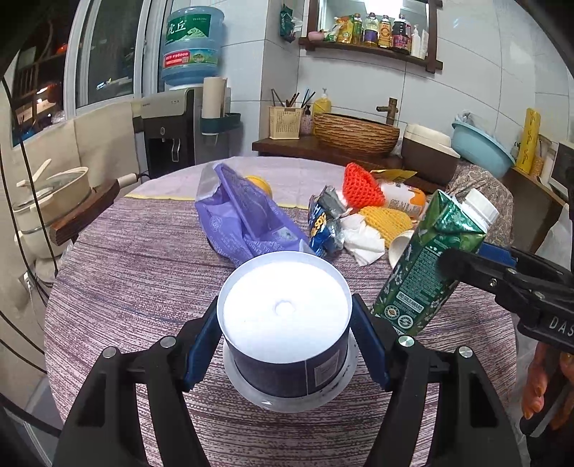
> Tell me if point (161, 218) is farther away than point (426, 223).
Yep
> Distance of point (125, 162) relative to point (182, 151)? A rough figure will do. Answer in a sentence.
They're about 32 centimeters apart.
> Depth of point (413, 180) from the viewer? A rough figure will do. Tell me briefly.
Looks like 68 centimeters.
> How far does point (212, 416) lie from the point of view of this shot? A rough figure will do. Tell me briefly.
Somewhere near 12 centimeters.
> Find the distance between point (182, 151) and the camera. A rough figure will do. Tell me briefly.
Roughly 76 centimeters from the viewpoint.
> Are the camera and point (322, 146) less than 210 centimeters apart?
Yep
